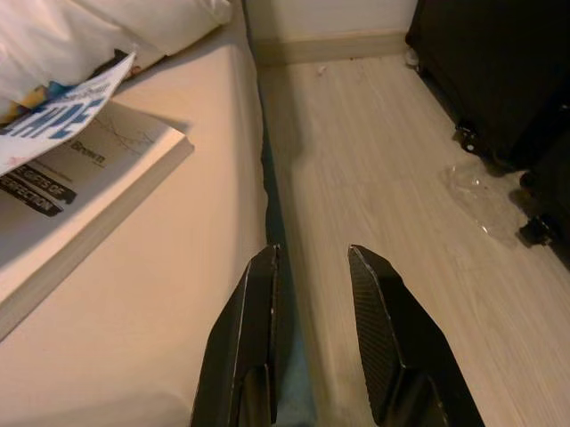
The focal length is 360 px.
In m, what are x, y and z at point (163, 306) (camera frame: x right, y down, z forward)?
(-0.071, 0.055, 0.215)

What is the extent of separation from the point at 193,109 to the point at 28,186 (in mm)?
135

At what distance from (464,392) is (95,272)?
0.217 metres

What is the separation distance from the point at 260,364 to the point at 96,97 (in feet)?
0.772

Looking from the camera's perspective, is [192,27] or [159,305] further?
[192,27]

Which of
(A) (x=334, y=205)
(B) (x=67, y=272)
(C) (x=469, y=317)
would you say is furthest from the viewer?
(A) (x=334, y=205)

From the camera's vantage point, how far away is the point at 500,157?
732 millimetres

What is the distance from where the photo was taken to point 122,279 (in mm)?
222

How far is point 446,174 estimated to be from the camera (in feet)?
2.615

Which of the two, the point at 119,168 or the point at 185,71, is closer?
the point at 119,168

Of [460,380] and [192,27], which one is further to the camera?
[192,27]

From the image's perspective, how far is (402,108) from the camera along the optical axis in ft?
3.007

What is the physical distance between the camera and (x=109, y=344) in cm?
20.0

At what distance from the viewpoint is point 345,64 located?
101.7cm

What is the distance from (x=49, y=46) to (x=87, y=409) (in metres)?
0.256

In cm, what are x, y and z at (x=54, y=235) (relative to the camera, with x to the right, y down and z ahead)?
(-14.5, 1.4, 23.1)

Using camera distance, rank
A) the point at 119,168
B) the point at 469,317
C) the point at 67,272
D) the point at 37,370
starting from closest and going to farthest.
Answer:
the point at 37,370 → the point at 67,272 → the point at 119,168 → the point at 469,317

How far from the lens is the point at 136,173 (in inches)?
10.35

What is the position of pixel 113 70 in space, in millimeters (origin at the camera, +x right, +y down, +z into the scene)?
(-117, -97, 249)

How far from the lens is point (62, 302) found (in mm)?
212

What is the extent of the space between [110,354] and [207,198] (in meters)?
0.114

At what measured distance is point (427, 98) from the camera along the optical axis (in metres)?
0.935

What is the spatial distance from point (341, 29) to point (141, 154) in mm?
851
